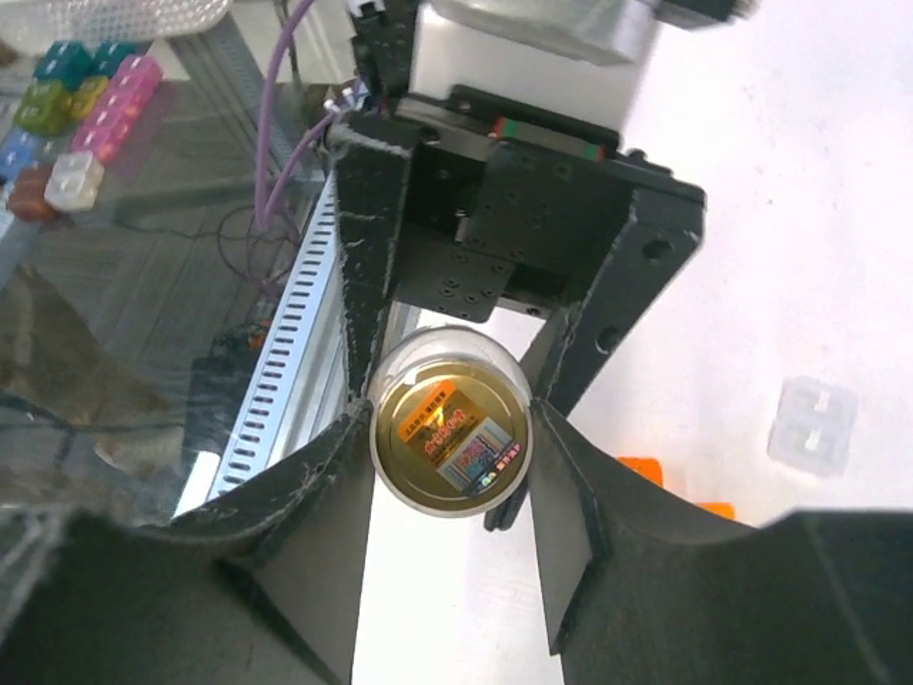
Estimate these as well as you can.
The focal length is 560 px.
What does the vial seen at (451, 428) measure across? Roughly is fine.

I'd say 0.04 metres.

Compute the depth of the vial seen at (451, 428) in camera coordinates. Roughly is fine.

The depth is 0.14 metres.

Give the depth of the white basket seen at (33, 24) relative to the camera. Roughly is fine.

Its depth is about 0.63 metres.

